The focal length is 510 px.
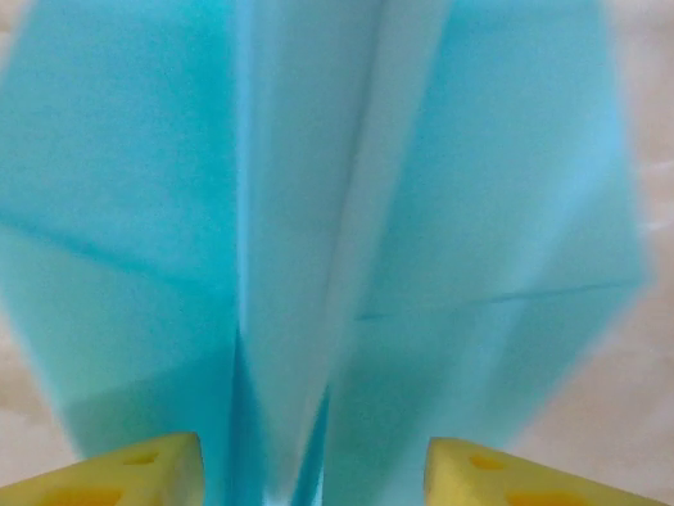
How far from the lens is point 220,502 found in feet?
0.36

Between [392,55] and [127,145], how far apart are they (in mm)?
55

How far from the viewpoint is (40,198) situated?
0.319 feet

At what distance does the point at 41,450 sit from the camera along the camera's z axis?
0.10 m

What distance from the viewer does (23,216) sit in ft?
0.32

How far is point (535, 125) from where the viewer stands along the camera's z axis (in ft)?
0.35

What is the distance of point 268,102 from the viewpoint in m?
0.10

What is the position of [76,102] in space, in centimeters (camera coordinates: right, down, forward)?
(-5.0, -2.9, 9.6)

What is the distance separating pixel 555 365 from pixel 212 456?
78 mm

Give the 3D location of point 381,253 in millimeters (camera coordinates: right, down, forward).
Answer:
(9, 0, 107)

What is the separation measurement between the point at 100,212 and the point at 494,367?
0.294ft

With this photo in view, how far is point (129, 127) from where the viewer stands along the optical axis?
9.8cm

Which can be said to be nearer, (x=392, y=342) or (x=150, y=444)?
(x=150, y=444)

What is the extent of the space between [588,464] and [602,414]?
0.041ft

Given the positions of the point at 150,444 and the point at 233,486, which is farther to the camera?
the point at 233,486

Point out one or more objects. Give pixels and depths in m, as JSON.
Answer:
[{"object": "paper plane", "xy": [294, 195], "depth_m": 0.103}]

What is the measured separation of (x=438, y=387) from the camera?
0.366 feet
